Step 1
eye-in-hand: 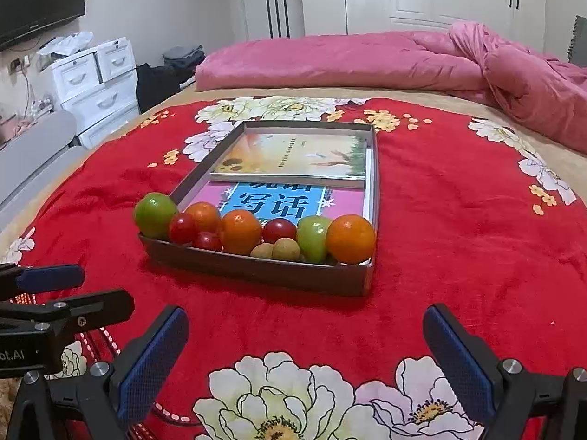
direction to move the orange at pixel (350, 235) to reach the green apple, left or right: left
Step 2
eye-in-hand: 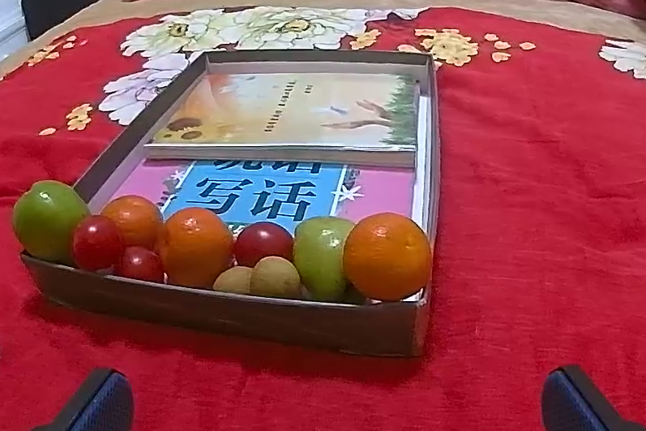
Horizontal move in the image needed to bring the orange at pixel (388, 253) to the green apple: left.
